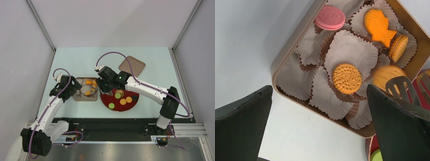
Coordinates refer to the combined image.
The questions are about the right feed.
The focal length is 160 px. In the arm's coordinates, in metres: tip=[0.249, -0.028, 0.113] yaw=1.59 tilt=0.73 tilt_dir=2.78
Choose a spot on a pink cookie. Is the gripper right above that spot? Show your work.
Pink cookie: pixel (329, 17)
Spot straight below the gripper: (301, 70)
Offset right in the image ≈ 0.039 m
Offset up in the image ≈ 0.070 m
Image right, in the arm's axes = (cos(yaw), sin(yaw)) = (cos(1.59), sin(1.59)) = (-0.019, 1.000)
Image up, in the arm's axes = (-sin(yaw), cos(yaw)) = (-1.000, -0.019)
Move = offset right * image right + offset up * image up = 0.039 * (-0.019, 1.000) + 0.070 * (-1.000, -0.019) = (-0.071, 0.038) m
Target = tip + move = (0.249, -0.028) + (-0.071, 0.038) = (0.178, 0.010) m
Length of the move = sqrt((-0.071)^2 + 0.038^2) = 0.081 m
Lined up (within 0.02 m)? 0.081 >= 0.02, so no
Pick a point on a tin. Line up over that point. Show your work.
Tin: pixel (415, 26)
Spot straight below the gripper: (301, 70)
Offset right in the image ≈ 0.165 m
Offset up in the image ≈ 0.058 m
Image right, in the arm's axes = (cos(yaw), sin(yaw)) = (cos(1.59), sin(1.59)) = (-0.019, 1.000)
Image up, in the arm's axes = (-sin(yaw), cos(yaw)) = (-1.000, -0.019)
Move = offset right * image right + offset up * image up = 0.165 * (-0.019, 1.000) + 0.058 * (-1.000, -0.019) = (-0.061, 0.164) m
Target = tip + move = (0.249, -0.028) + (-0.061, 0.164) = (0.188, 0.136) m
Length of the move = sqrt((-0.061)^2 + 0.164^2) = 0.175 m
Lined up already (within 0.02 m)? 0.175 >= 0.02, so no
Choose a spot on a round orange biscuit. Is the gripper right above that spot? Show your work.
Round orange biscuit: pixel (347, 78)
Spot straight below the gripper: (301, 70)
Offset right in the image ≈ 0.070 m
Offset up in the image ≈ -0.018 m
Image right, in the arm's axes = (cos(yaw), sin(yaw)) = (cos(1.59), sin(1.59)) = (-0.019, 1.000)
Image up, in the arm's axes = (-sin(yaw), cos(yaw)) = (-1.000, -0.019)
Move = offset right * image right + offset up * image up = 0.070 * (-0.019, 1.000) + (-0.018) * (-1.000, -0.019) = (0.017, 0.070) m
Target = tip + move = (0.249, -0.028) + (0.017, 0.070) = (0.266, 0.042) m
Length of the move = sqrt(0.017^2 + 0.070^2) = 0.072 m
Lined up (within 0.02 m)? 0.072 >= 0.02, so no
